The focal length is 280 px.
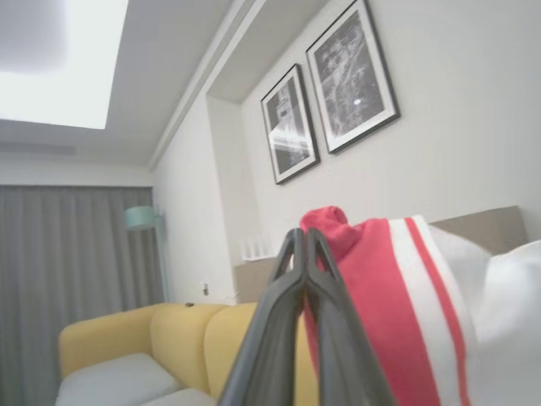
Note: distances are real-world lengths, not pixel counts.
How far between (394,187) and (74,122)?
2712 millimetres

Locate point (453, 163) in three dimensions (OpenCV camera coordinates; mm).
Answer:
(658, -145, 919)

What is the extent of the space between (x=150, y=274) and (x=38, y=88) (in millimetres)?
2039

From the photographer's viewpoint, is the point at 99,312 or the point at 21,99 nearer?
the point at 21,99

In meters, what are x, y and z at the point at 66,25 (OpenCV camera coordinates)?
(-1.252, -1.093, 1.813)

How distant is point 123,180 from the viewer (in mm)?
3417

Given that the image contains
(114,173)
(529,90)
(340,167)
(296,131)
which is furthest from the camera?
(114,173)

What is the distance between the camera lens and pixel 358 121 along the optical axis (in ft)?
4.07

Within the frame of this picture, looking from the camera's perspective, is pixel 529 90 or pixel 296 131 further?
pixel 296 131

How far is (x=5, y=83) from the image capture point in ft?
7.24

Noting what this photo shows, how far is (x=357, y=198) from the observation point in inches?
50.55

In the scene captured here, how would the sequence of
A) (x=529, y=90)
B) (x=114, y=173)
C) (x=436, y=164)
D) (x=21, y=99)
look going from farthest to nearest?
(x=114, y=173) → (x=21, y=99) → (x=436, y=164) → (x=529, y=90)

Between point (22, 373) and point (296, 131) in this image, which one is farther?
point (22, 373)

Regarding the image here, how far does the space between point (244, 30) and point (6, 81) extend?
6.240 feet

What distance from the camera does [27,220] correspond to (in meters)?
2.88

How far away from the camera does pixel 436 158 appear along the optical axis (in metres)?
0.97

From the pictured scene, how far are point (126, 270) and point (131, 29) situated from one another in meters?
2.42

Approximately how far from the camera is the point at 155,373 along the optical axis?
160.7 centimetres

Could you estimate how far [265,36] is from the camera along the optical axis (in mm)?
1628

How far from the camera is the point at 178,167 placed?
266.3cm

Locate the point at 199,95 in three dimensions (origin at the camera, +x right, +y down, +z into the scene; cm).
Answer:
(-52.6, -81.4, 217.5)

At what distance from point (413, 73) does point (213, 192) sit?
1.43 metres

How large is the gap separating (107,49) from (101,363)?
2184 millimetres
